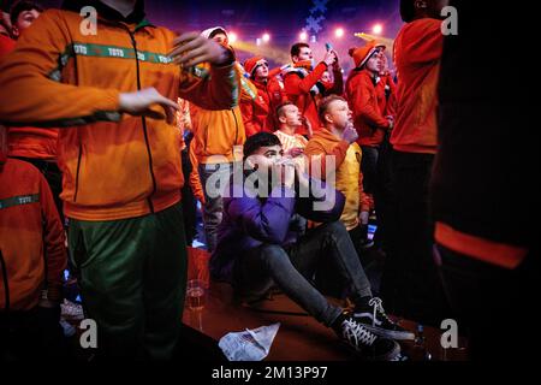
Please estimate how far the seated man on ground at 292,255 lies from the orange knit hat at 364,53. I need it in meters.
1.885 meters
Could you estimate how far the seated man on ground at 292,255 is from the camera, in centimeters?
220.7 centimeters, roughly.
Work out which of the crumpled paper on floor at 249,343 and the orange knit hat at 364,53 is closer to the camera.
The crumpled paper on floor, it seems.
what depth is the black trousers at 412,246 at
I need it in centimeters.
It's 191.0 centimeters away.
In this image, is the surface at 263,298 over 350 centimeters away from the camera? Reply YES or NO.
NO
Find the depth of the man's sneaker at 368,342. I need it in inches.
It's about 68.6 inches away.
